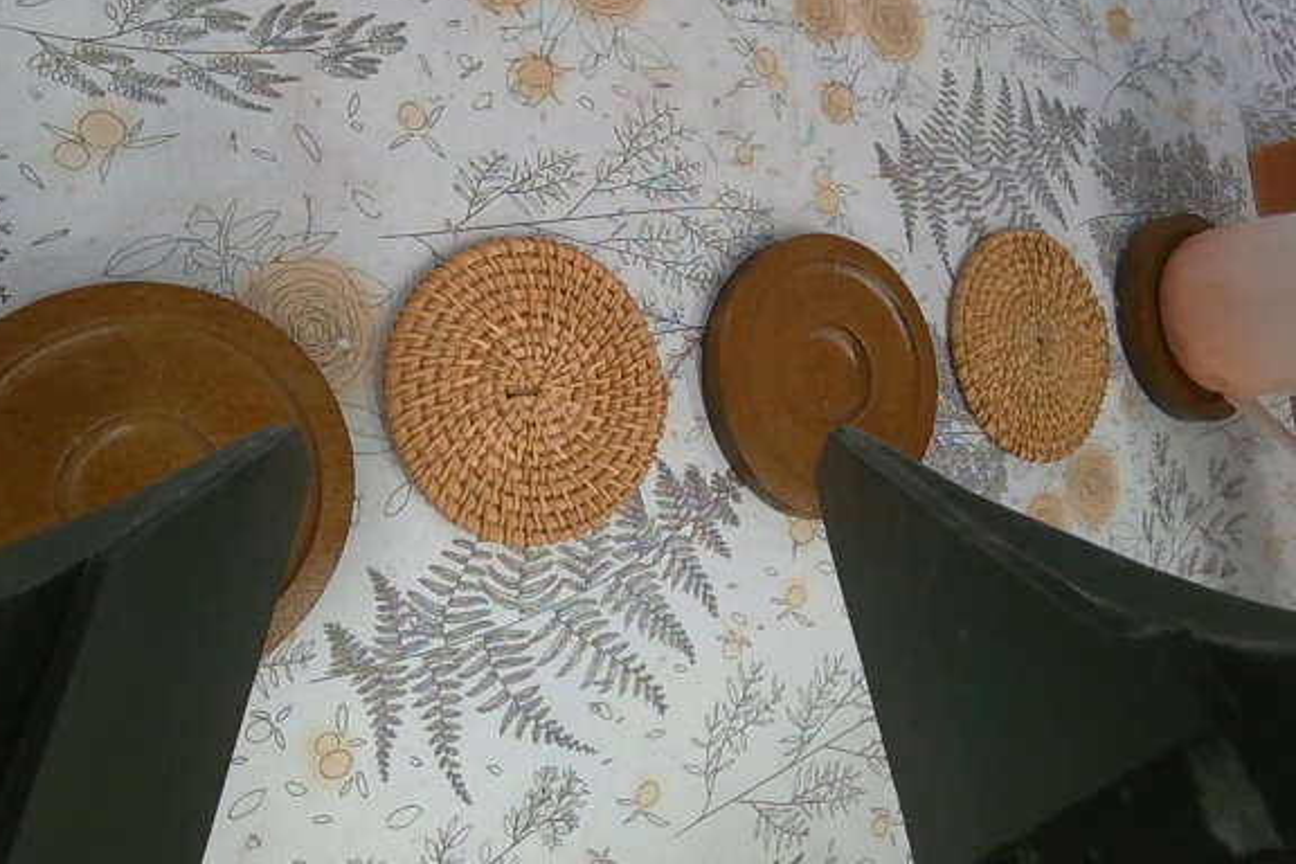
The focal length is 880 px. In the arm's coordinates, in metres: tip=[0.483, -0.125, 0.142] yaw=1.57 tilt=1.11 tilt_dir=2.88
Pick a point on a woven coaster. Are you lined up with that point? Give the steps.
Woven coaster: pixel (523, 363)
Going straight down, the gripper lands at: (366, 464)
Gap right in the image ~ 0.047 m
Gap up in the image ~ 0.032 m
Image right, in the arm's axes = (cos(yaw), sin(yaw)) = (cos(1.57), sin(1.57)) = (0.001, 1.000)
Image up, in the arm's axes = (-sin(yaw), cos(yaw)) = (-1.000, 0.001)
Move = gap right * image right + gap up * image up = 0.047 * (0.001, 1.000) + 0.032 * (-1.000, 0.001) = (-0.032, 0.047) m
Goal = tip + move = (0.483, -0.125) + (-0.032, 0.047) = (0.451, -0.078) m
Distance to move = sqrt((-0.032)**2 + 0.047**2) = 0.057 m
Lined up (within 0.02 m)? 0.057 >= 0.02, so no
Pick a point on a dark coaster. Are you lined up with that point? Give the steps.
Dark coaster: pixel (817, 347)
Going straight down, the gripper lands at: (366, 464)
Gap right in the image ~ 0.169 m
Gap up in the image ~ 0.046 m
Image right, in the arm's axes = (cos(yaw), sin(yaw)) = (cos(1.57), sin(1.57)) = (0.001, 1.000)
Image up, in the arm's axes = (-sin(yaw), cos(yaw)) = (-1.000, 0.001)
Move = gap right * image right + gap up * image up = 0.169 * (0.001, 1.000) + 0.046 * (-1.000, 0.001) = (-0.046, 0.169) m
Goal = tip + move = (0.483, -0.125) + (-0.046, 0.169) = (0.437, 0.044) m
Distance to move = sqrt((-0.046)**2 + 0.169**2) = 0.175 m
Lined up (within 0.02 m)? 0.175 >= 0.02, so no
